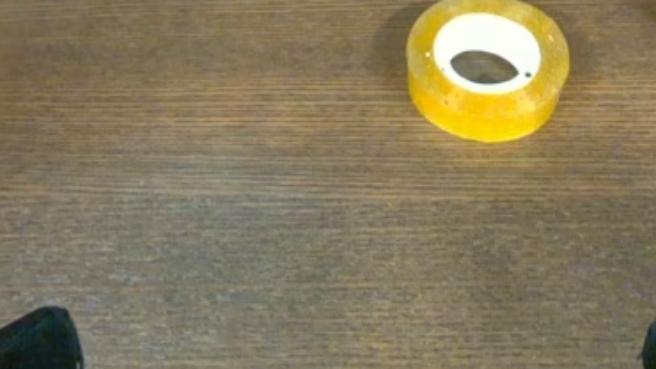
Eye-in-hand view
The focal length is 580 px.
fingertip plane to the yellow tape roll (mm)	107
the yellow tape roll sideways distance from gripper (mm)	right by 42
